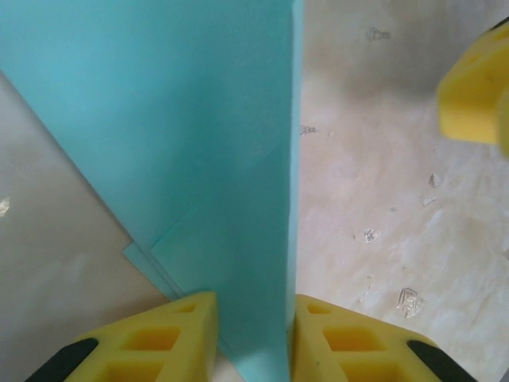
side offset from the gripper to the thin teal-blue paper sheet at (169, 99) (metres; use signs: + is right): -0.02
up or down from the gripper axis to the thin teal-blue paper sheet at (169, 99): up
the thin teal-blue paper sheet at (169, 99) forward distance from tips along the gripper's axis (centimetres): 2
